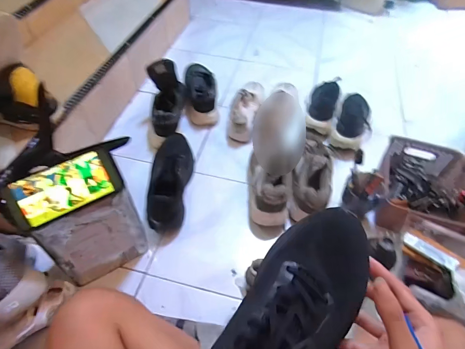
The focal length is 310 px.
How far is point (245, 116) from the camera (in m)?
0.946
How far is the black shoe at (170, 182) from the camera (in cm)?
79.0
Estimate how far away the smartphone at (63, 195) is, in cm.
50.3
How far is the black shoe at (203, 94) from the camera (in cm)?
103.0
